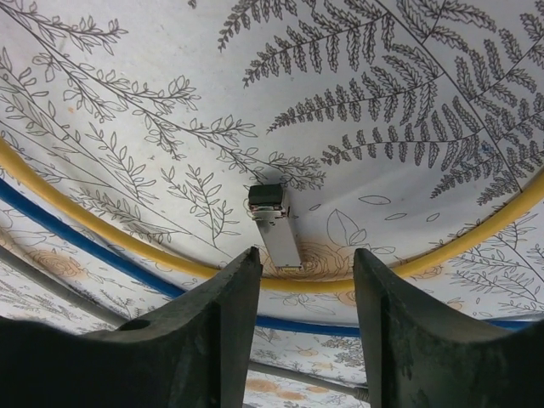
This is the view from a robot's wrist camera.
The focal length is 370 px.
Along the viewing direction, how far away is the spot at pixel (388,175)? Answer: 13.3 centimeters.
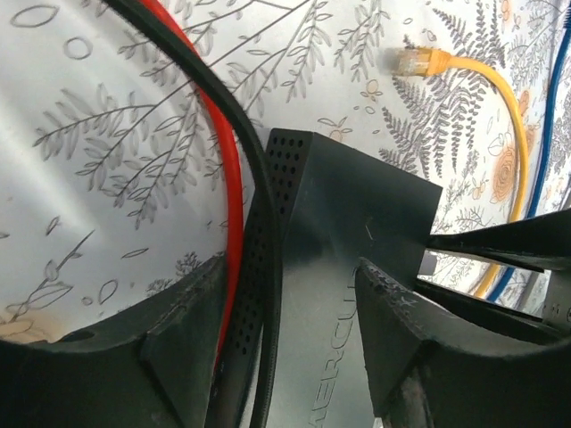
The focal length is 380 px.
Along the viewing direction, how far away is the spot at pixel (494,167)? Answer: 29.0 centimeters.
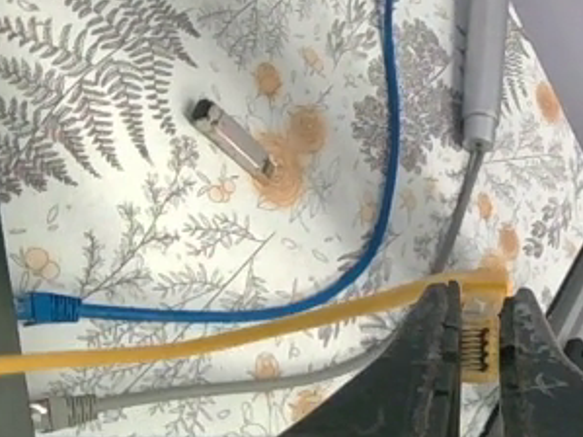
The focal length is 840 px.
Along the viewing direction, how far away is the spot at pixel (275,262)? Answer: 48.6 centimeters.
